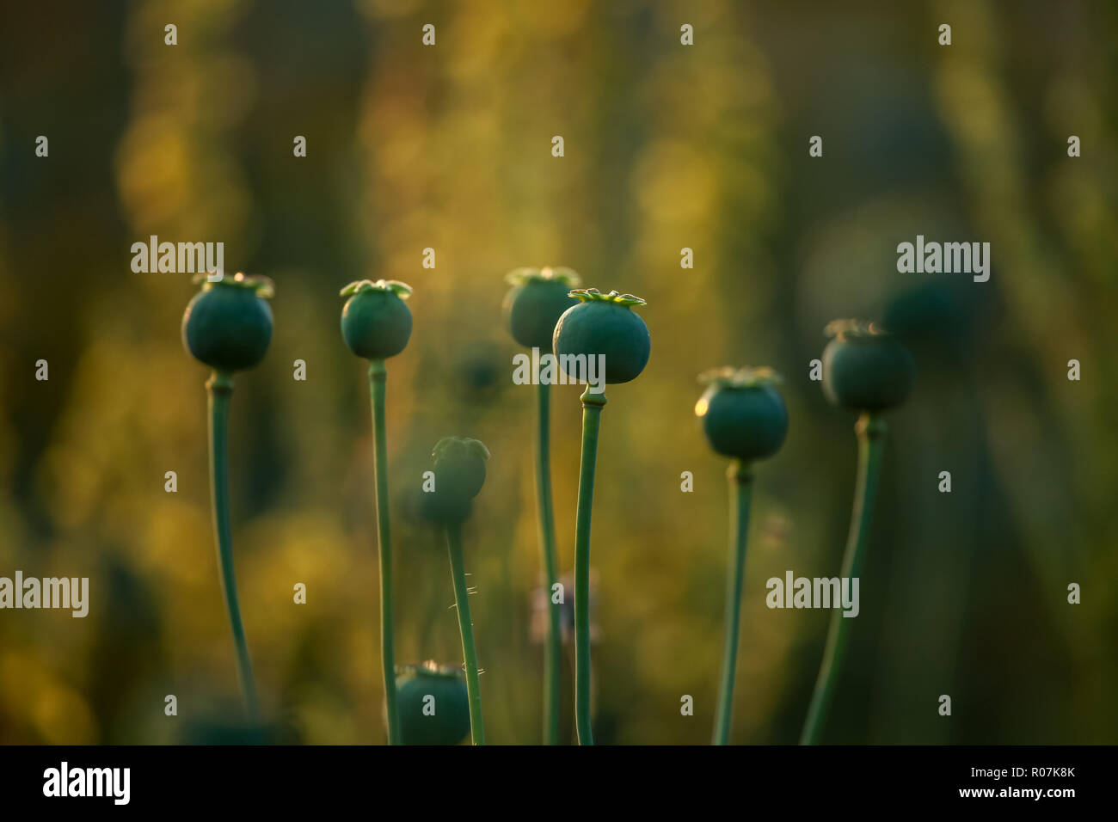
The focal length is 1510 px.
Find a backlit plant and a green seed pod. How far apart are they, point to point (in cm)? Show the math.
Backlit plant: pixel (537, 332), depth ≈ 65.2 cm
Green seed pod: pixel (230, 322), depth ≈ 60.0 cm
Difference across the image ≈ 12.2 cm
Depth difference = 65.2 − 60.0 = 5.2 cm
Total distance = √(difference across the image² + depth difference²) = √(12.2² + 5.2²) = 13.3 cm
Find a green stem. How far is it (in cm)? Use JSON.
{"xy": [383, 538], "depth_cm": 54.7}
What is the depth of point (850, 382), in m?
0.640
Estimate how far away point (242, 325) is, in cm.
60.1
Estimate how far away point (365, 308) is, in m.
0.594
